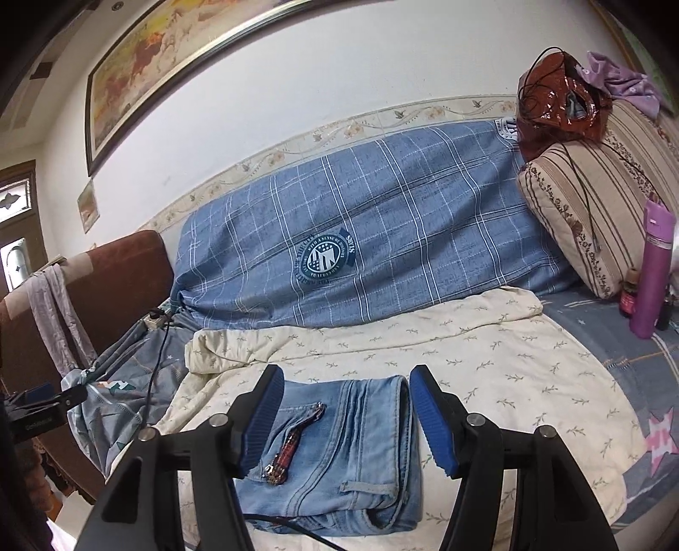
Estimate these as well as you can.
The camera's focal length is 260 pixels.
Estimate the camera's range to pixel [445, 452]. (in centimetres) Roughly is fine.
7 centimeters
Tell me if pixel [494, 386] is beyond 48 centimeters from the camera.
no
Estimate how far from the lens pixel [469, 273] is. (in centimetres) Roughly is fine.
51 centimeters
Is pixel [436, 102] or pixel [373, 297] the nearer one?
pixel [373, 297]
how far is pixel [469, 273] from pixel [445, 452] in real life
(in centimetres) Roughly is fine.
51 centimeters
